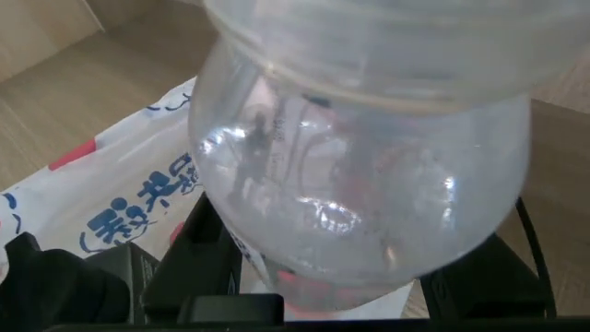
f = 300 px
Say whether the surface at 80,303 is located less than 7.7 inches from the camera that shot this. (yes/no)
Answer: yes
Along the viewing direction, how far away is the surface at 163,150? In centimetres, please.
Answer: I'd say 18.1 centimetres.
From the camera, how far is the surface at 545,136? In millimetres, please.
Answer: Close to 279 millimetres.
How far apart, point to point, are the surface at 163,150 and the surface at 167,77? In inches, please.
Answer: It comes to 11.7 inches.
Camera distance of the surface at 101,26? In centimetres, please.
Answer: Roughly 51.5 centimetres from the viewpoint.
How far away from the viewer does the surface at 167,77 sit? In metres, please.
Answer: 0.433 metres or so.
